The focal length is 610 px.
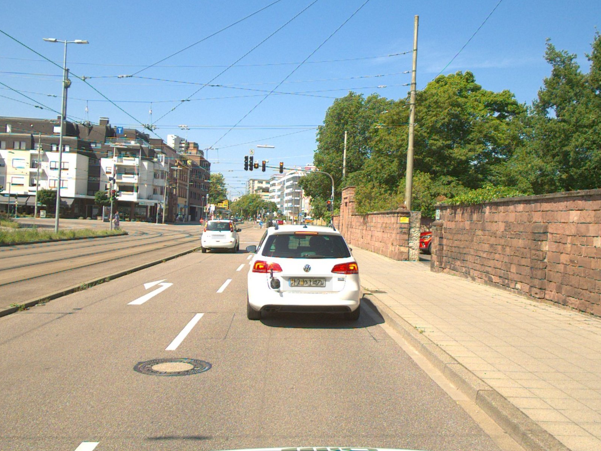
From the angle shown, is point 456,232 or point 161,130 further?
point 161,130

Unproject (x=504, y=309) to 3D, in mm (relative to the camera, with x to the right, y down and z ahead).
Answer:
(3427, 1337, 10219)

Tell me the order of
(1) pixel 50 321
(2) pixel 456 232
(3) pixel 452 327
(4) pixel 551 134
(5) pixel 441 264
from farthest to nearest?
(4) pixel 551 134 > (5) pixel 441 264 > (2) pixel 456 232 > (1) pixel 50 321 > (3) pixel 452 327

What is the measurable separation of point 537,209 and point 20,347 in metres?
9.59

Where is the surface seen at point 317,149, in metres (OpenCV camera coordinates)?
(1.78, -7.72, 64.71)

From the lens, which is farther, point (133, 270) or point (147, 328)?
point (133, 270)

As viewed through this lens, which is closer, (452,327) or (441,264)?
(452,327)

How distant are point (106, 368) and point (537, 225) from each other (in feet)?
29.4

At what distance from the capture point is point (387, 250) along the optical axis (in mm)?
26835

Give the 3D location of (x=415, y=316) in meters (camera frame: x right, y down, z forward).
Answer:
(1.74, 1.31, 9.25)

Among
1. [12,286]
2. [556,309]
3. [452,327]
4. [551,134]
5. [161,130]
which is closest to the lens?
[452,327]

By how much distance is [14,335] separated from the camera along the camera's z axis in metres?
8.07

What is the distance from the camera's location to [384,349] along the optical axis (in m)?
7.38

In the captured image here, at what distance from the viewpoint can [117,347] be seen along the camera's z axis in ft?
23.9

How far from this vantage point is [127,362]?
21.5 ft

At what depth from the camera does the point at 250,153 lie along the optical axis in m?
48.3

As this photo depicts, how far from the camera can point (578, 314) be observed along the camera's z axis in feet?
32.1

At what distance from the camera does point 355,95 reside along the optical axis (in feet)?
206

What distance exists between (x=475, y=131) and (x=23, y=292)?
41.0 meters

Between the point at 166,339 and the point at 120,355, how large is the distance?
106 cm

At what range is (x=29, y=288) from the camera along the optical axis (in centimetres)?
1254

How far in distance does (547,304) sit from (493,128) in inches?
1518

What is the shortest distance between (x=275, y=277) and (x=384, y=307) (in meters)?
2.73
